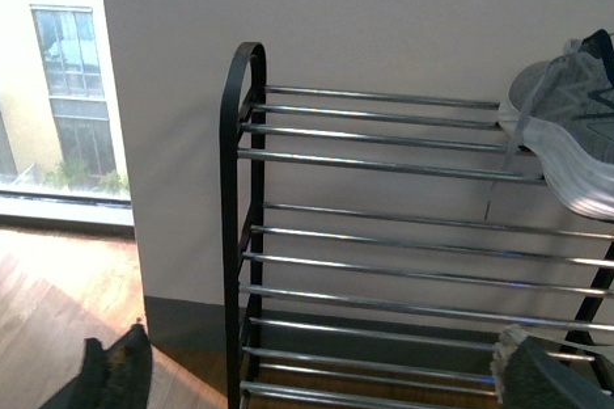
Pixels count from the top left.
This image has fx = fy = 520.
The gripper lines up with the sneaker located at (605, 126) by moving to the right.
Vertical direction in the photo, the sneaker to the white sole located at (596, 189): down.
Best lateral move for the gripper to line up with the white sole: right.
